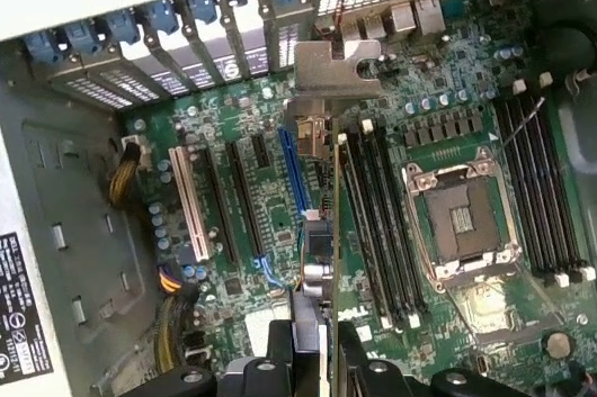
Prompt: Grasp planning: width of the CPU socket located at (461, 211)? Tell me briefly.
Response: The real-world width of the CPU socket located at (461, 211) is close to 7.8 cm.

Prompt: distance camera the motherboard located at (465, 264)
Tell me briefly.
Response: From the viewpoint of this photo, the motherboard located at (465, 264) is 33.3 cm away.

